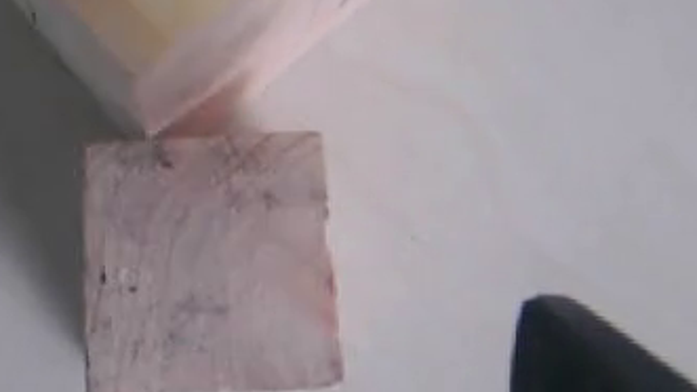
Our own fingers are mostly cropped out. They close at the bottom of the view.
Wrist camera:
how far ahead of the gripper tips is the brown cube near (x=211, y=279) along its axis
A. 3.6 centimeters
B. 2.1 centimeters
A.
